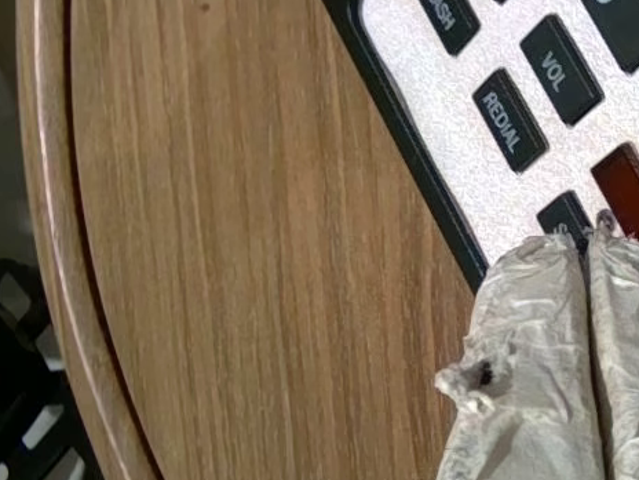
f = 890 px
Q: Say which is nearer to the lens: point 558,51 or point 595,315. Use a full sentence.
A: Between point 558,51 and point 595,315, the one closer to the camera is point 595,315.
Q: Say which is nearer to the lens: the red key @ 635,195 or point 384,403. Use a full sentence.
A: Between the red key @ 635,195 and point 384,403, the one closer to the camera is the red key @ 635,195.
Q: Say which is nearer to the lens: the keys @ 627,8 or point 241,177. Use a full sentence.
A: Between the keys @ 627,8 and point 241,177, the one closer to the camera is the keys @ 627,8.
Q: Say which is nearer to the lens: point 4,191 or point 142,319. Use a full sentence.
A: Between point 4,191 and point 142,319, the one closer to the camera is point 142,319.
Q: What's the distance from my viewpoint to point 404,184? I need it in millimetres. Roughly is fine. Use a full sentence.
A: Along the camera's viewing axis, point 404,184 is 198 mm out.
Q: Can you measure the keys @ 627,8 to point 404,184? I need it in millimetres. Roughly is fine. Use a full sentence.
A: The straight-line distance between the keys @ 627,8 and point 404,184 is 87 mm.
